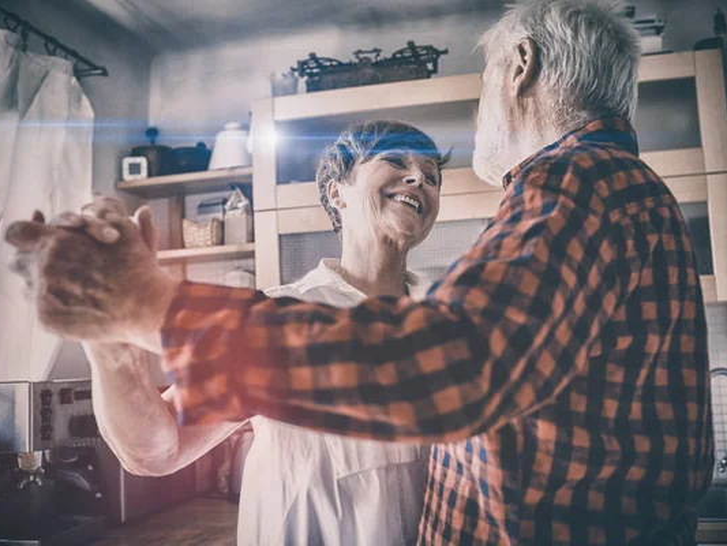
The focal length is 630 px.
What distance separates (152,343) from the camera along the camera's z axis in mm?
495

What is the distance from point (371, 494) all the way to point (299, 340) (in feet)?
2.58

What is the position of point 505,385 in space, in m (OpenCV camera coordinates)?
(0.10, 0.08, 0.44)

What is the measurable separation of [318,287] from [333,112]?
138 centimetres

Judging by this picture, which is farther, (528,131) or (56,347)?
(56,347)

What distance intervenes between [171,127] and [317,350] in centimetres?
313

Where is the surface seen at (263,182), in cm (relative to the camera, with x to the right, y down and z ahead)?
(-41, -38, 261)

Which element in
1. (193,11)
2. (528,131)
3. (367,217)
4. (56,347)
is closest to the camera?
(528,131)

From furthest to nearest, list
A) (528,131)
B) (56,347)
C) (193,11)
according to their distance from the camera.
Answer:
1. (193,11)
2. (56,347)
3. (528,131)

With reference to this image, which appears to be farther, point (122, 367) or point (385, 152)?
point (385, 152)

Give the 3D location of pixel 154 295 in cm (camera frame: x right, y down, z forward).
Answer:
(-16, 2, 48)

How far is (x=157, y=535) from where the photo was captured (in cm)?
209

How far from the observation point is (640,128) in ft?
8.08

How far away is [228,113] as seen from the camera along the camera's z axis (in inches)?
127

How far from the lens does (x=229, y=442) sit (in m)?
2.67

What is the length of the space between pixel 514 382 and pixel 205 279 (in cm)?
282

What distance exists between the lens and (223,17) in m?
2.94

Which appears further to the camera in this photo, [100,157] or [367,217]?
[100,157]

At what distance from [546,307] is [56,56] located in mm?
2753

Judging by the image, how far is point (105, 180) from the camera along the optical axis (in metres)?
2.98

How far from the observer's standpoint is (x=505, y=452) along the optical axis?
25.5 inches

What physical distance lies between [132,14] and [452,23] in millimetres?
1478

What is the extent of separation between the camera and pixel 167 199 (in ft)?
10.6
